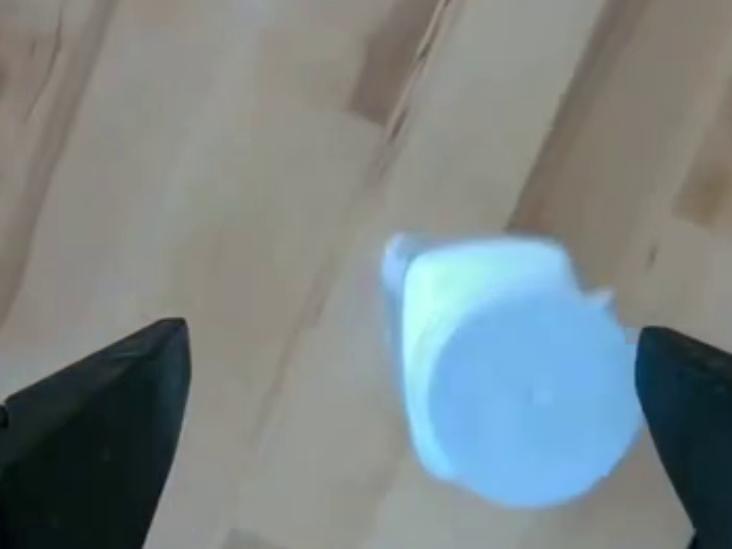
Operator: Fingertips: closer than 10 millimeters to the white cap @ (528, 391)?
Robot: No
